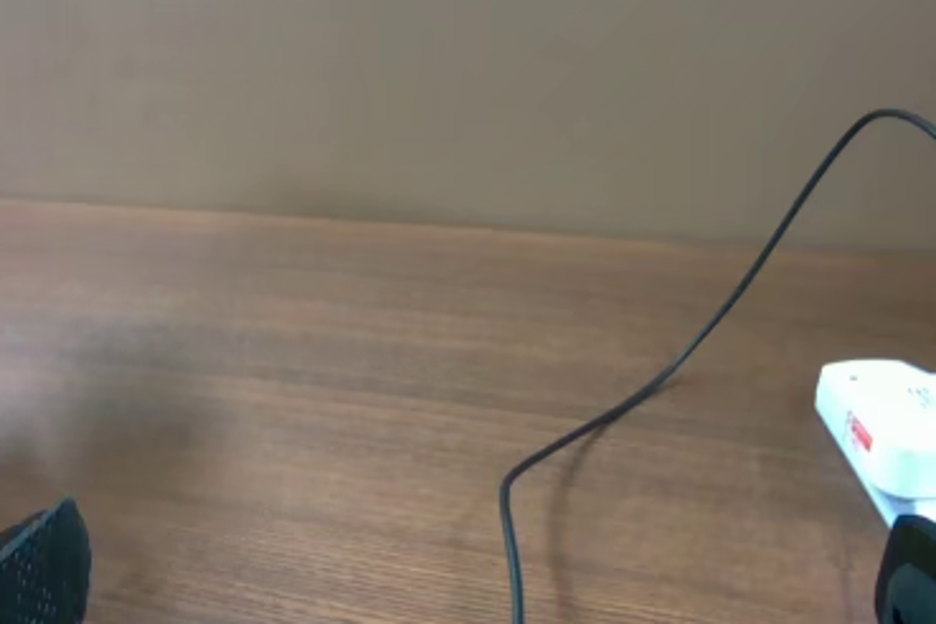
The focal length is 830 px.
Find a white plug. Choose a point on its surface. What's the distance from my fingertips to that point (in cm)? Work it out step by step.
Where the fingertips would meet: at (482, 553), depth ~ 9.5 cm
White plug: at (934, 442), depth ~ 31.6 cm
Ahead = object depth - fingertip depth = 31.6 - 9.5 = 22.1 cm
Right of the fingertips ~ 17.4 cm
Down from the fingertips ~ 3.9 cm
Total distance = sqrt(ahead**2 + right**2 + down**2) = sqrt(22.1**2 + 17.4**2 + 3.9**2) = 28.4 cm
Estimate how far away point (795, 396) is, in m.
0.434
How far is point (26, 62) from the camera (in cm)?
67.9
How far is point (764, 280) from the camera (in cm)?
55.5
